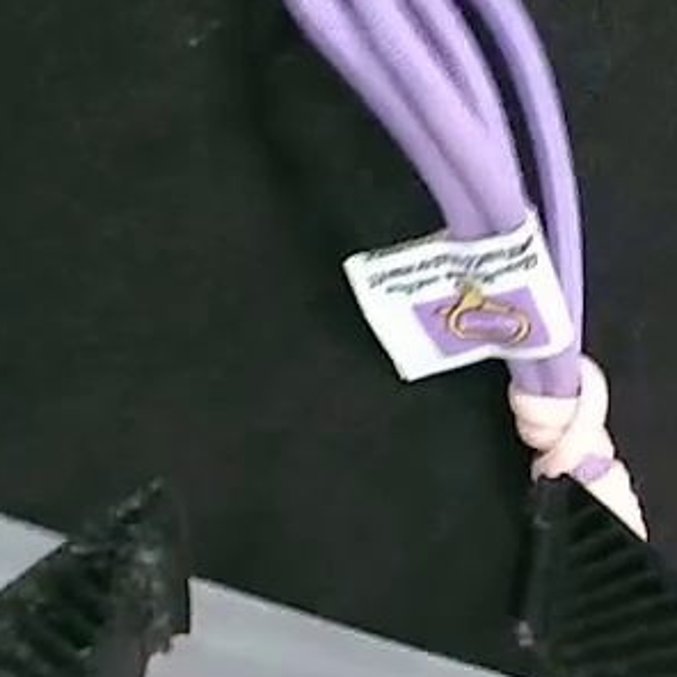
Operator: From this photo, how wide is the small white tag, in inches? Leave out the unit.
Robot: 1.2
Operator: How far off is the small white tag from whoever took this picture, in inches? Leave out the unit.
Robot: 6.8
